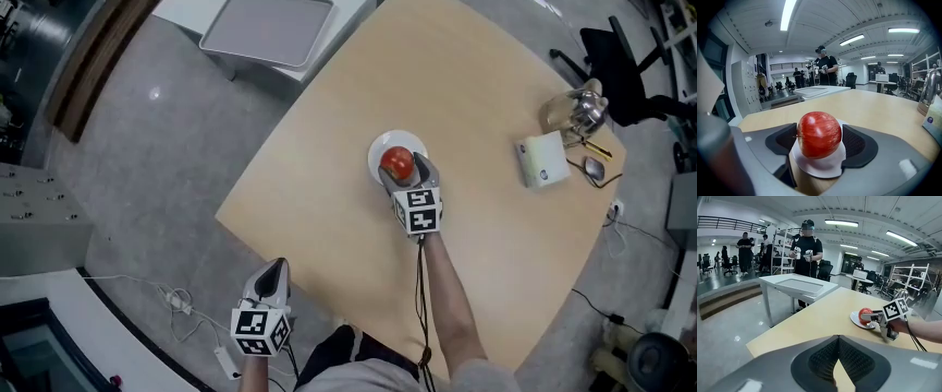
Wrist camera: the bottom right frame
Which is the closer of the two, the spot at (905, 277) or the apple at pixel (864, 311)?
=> the apple at pixel (864, 311)
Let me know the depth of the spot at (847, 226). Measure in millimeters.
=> 2898 millimeters
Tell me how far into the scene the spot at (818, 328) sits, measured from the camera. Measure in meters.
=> 0.336 meters
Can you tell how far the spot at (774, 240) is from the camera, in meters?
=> 2.542 meters
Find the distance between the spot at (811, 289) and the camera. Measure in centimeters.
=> 70.6 centimeters
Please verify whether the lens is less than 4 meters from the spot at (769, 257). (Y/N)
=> Y
